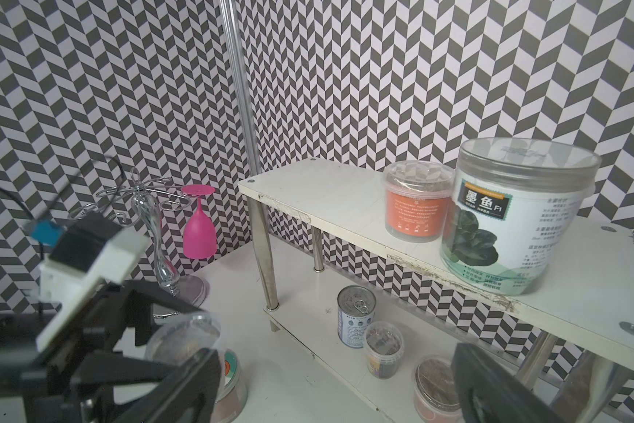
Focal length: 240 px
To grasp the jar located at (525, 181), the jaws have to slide right.
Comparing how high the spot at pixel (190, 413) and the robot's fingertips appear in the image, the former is lower.
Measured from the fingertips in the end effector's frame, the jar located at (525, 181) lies 127 mm right, 35 mm up and 90 mm forward.
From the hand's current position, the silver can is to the right.
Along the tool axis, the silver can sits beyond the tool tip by 284 mm.
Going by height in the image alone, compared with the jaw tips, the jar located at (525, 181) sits higher.
